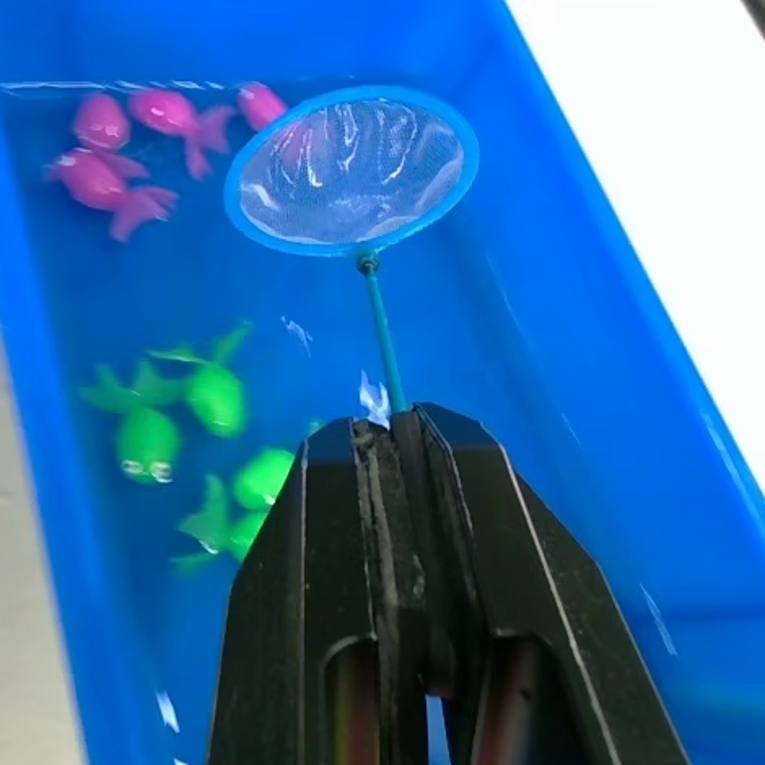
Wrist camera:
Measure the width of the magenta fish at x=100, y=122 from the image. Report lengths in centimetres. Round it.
2 cm.

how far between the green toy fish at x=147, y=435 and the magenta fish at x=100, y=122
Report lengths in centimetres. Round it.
11 cm.

